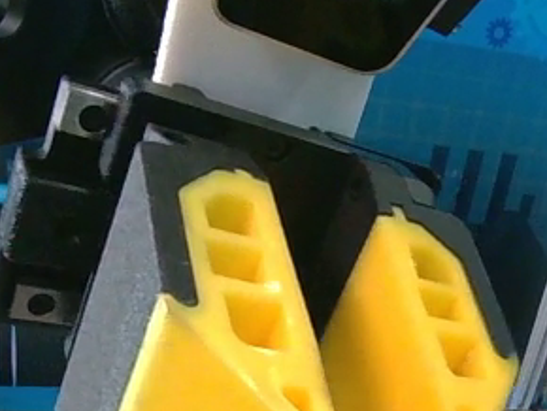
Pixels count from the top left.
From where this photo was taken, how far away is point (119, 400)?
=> 11.4 centimetres, roughly.
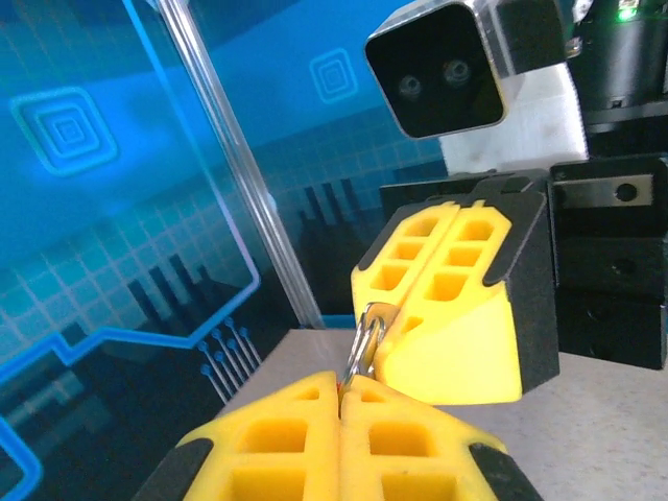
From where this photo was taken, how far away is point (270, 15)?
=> 67.2 centimetres, roughly.
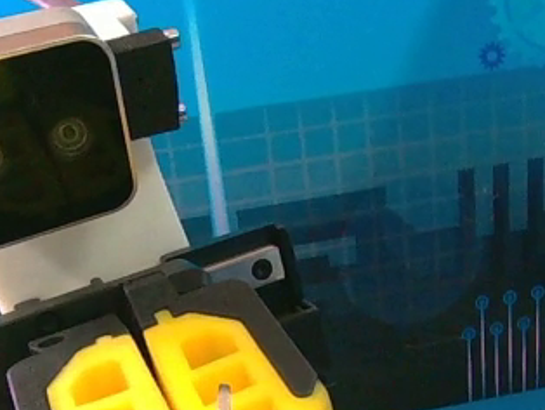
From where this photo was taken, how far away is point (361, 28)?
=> 75.1 centimetres, roughly.
